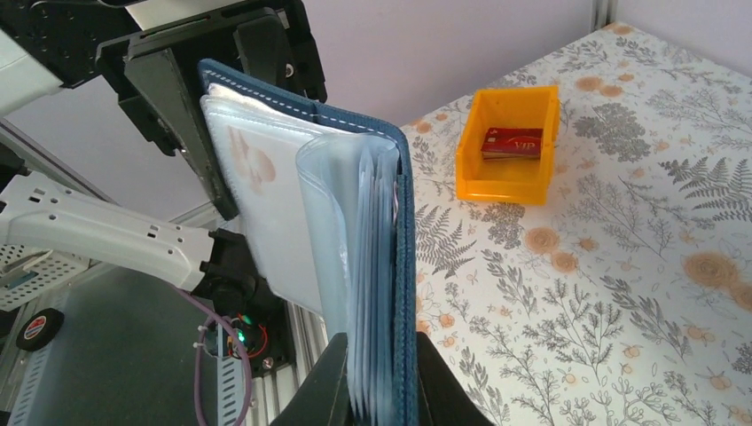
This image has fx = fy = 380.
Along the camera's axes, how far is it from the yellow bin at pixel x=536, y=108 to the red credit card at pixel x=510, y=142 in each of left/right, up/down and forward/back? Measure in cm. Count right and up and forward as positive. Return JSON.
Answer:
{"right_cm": -3.5, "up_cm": -4.8, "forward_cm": 1.7}
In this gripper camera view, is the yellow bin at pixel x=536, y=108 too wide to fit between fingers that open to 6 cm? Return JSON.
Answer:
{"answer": true}
